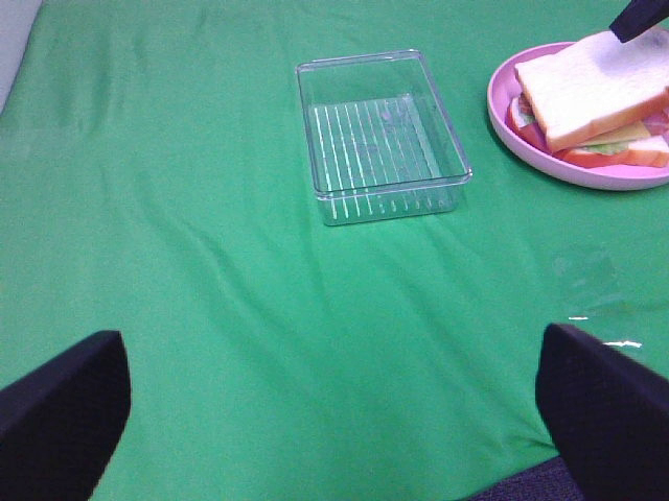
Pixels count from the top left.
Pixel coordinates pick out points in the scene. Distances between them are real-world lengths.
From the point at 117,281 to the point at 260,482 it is 20.3 cm.
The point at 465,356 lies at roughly 37.6 cm from the camera.
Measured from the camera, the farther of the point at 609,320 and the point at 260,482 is the point at 609,320.
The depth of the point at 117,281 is 42.9 cm.
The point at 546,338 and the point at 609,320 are 31.9 cm apart.
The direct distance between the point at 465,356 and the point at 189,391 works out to 19.9 cm.
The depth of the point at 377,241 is 44.6 cm.
